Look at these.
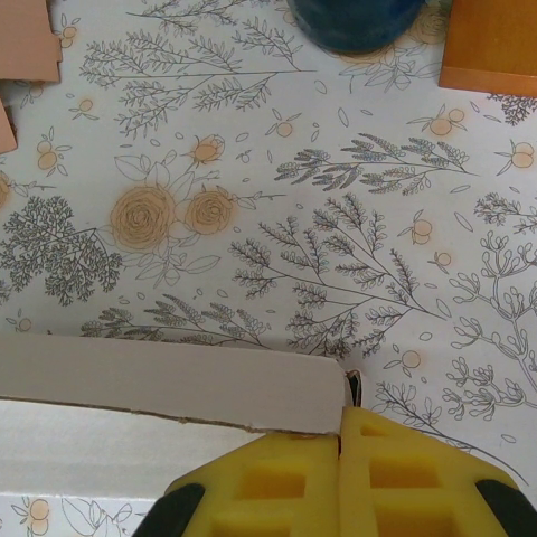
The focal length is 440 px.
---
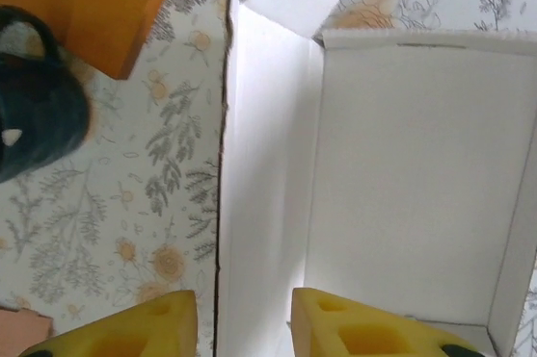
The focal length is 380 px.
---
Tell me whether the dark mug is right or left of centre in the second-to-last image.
Right.
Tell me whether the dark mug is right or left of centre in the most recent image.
Left.
